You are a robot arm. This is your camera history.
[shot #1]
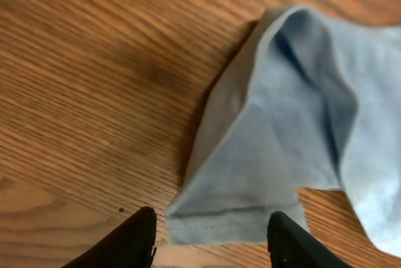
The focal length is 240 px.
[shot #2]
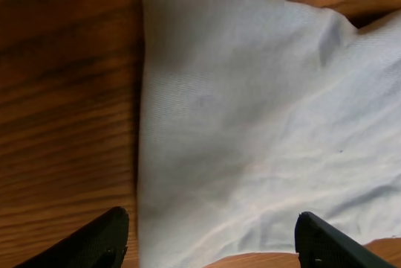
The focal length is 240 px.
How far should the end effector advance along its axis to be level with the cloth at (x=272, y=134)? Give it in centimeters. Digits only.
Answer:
5.0
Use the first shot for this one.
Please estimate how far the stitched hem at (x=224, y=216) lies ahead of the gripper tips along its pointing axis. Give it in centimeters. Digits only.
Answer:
1.4
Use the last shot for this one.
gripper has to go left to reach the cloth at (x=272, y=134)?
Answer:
no
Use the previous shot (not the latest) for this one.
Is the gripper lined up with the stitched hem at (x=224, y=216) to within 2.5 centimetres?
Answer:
yes
